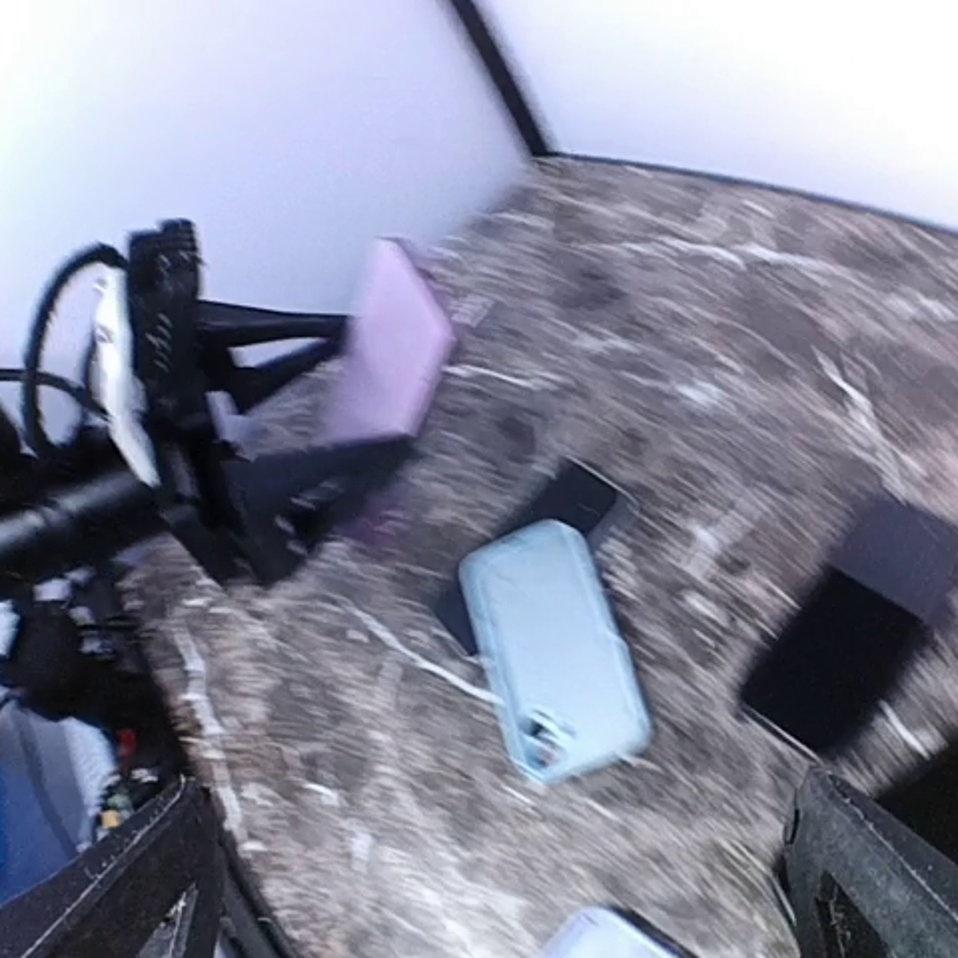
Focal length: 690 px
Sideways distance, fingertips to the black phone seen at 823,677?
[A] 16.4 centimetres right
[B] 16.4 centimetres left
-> A
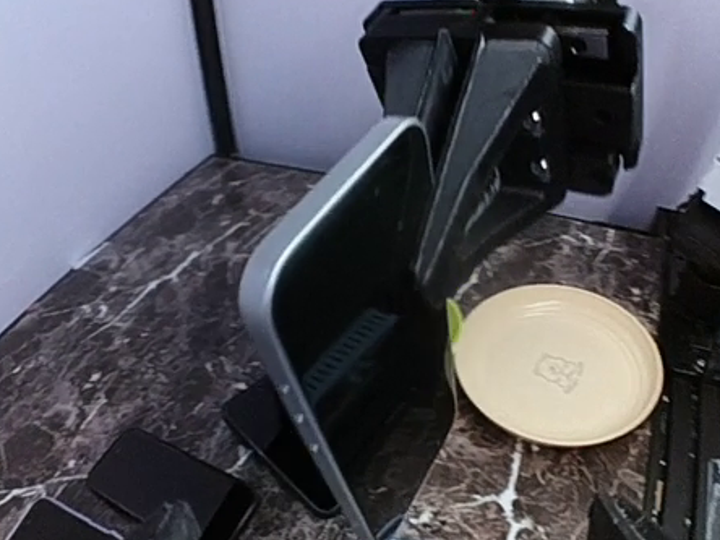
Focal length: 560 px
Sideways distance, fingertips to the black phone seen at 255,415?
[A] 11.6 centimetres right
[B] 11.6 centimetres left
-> B
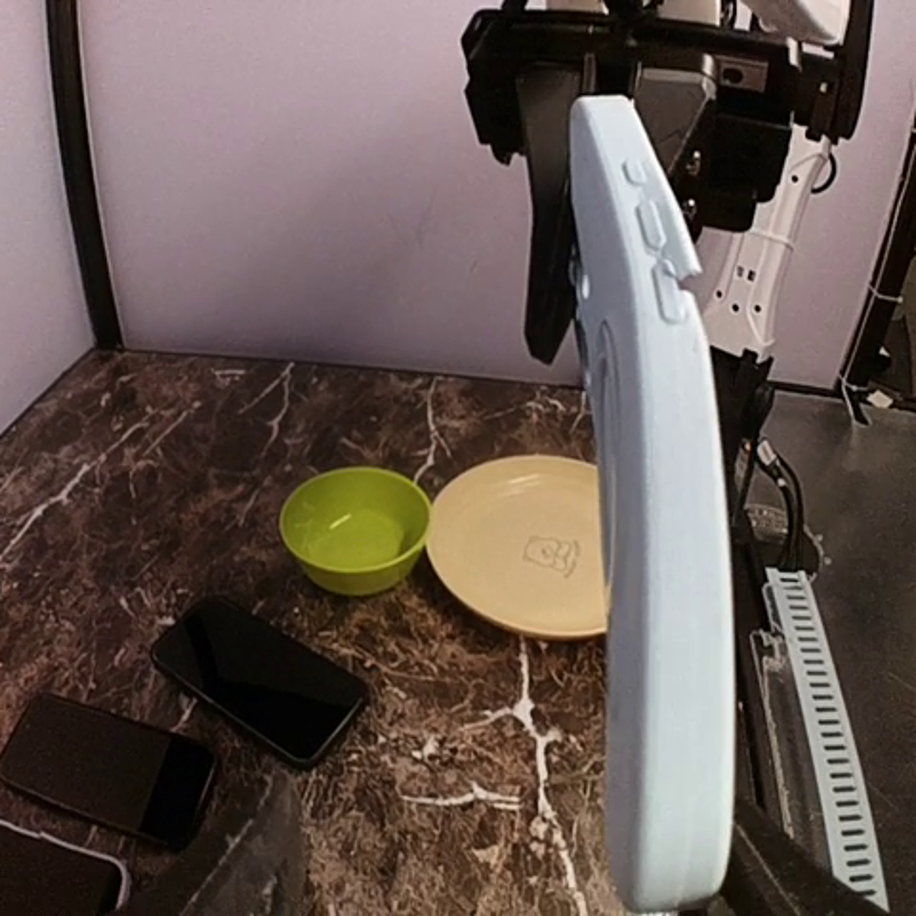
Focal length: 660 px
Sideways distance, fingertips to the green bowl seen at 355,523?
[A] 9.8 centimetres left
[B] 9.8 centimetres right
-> A
